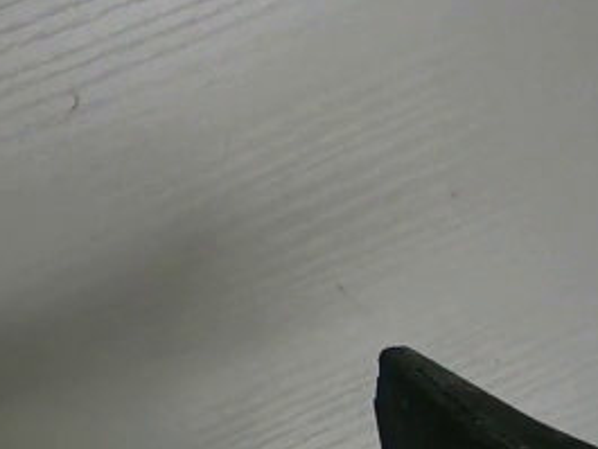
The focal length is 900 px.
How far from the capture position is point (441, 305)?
8.63 inches

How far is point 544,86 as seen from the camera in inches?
8.62

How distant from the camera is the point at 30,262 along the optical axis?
200 millimetres

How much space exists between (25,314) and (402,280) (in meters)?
0.09

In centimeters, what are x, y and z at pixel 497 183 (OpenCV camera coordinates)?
(4.5, -0.9, 21.9)

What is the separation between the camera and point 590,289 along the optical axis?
226 mm

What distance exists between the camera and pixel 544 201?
0.727 ft

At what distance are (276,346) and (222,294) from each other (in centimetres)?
1.8

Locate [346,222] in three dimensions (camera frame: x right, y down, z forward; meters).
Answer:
(0.010, 0.000, 0.213)

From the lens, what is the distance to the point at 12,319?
0.658 ft

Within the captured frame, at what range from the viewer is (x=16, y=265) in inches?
7.87

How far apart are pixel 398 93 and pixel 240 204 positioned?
0.145 ft

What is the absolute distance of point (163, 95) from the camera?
20.3cm

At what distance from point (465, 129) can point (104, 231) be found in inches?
3.42

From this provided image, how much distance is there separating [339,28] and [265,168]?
36 millimetres

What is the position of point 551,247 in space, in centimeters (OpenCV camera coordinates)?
(5.9, 0.6, 22.3)

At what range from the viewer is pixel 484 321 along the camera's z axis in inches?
8.73
